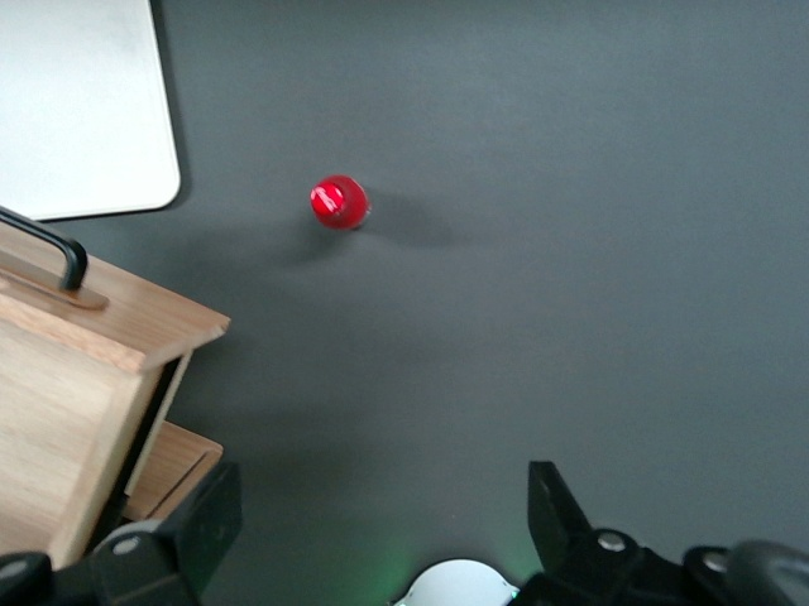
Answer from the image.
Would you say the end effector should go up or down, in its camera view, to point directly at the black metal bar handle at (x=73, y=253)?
Up
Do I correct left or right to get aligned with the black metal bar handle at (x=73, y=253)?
Left
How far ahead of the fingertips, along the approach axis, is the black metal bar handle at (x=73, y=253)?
6.2 inches
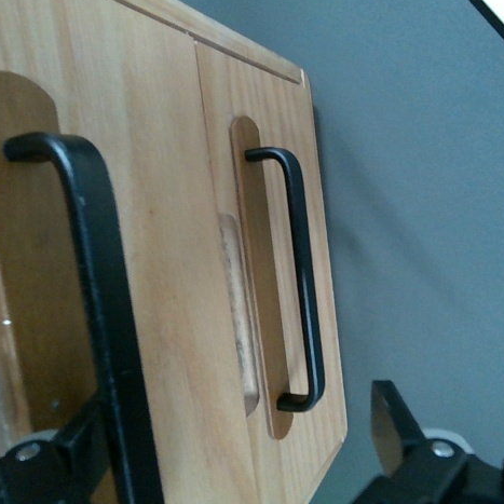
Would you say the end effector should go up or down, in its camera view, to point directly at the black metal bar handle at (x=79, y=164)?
Up
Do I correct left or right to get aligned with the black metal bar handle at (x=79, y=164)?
Left
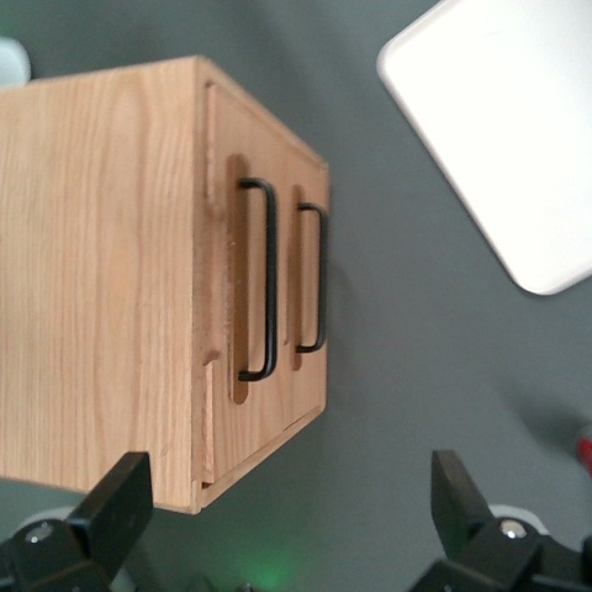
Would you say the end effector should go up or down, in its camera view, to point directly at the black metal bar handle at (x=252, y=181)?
Up
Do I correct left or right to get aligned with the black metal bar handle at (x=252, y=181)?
Left
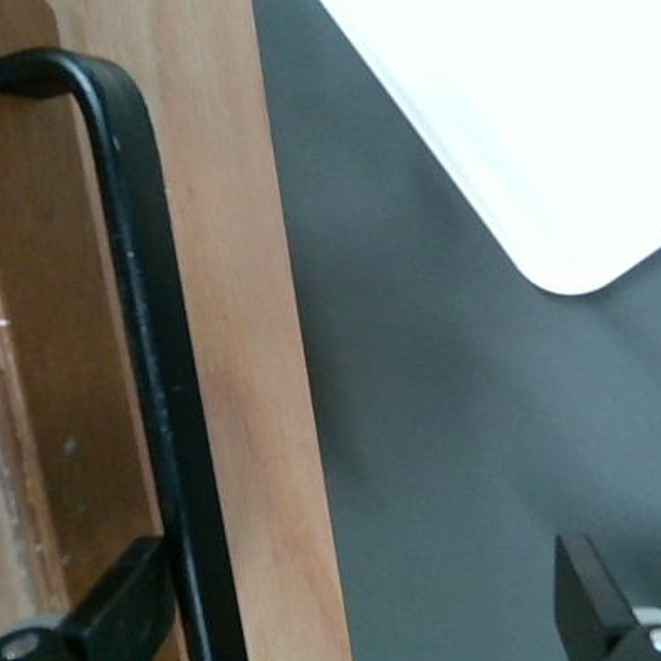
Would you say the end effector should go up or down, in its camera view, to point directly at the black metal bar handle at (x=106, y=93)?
Up
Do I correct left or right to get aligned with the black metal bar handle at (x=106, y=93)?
Left
